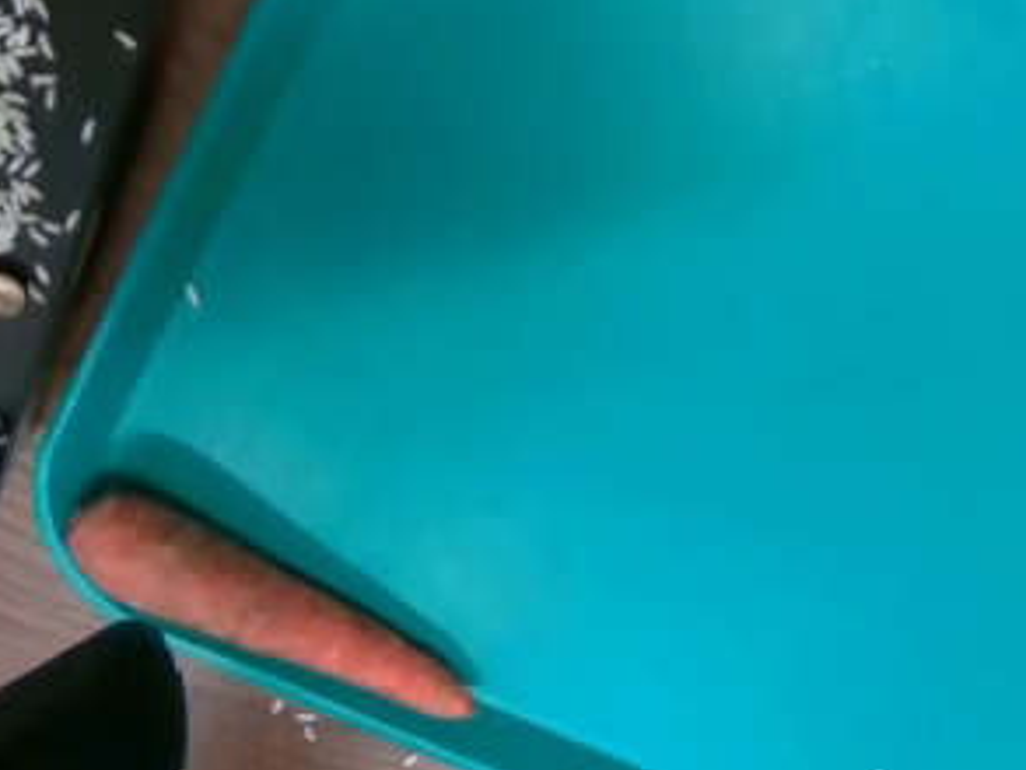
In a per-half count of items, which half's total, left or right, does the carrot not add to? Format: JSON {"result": "right"}
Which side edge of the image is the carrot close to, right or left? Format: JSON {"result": "left"}
